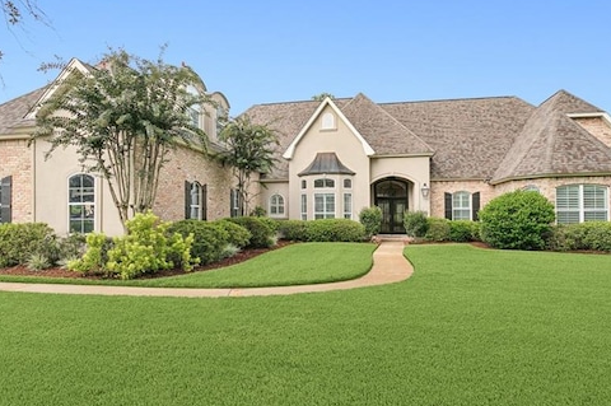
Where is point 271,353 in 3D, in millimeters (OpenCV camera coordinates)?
(-413, 1806, 5433)

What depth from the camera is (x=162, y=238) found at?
1143 centimetres

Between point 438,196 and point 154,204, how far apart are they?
1523 cm

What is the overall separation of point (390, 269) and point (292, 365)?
808cm

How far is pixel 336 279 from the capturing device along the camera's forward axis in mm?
10762

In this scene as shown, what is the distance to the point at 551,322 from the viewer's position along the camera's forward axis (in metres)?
6.92

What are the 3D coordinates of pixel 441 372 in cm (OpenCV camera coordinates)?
(143, 179, 485)

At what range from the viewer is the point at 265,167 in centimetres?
1971

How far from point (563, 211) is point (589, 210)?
3.25 feet

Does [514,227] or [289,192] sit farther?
[289,192]

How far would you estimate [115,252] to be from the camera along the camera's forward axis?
11.0 metres

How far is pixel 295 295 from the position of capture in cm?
882

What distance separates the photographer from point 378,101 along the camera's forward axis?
29180 millimetres

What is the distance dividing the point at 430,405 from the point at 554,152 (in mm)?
18966

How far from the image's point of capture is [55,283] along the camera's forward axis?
1039cm

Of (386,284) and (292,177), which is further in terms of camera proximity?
(292,177)

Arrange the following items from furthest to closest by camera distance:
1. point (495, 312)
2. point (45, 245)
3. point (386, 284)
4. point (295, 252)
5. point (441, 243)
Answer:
point (441, 243) > point (295, 252) > point (45, 245) > point (386, 284) > point (495, 312)

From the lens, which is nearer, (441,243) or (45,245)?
(45,245)

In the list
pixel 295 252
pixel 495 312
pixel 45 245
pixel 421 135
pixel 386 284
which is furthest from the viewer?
pixel 421 135

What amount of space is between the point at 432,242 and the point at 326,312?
14.4 meters

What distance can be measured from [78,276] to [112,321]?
208 inches

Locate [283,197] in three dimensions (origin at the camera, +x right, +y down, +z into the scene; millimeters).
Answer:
(-1264, -304, 24625)

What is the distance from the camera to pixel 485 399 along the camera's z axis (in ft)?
13.8
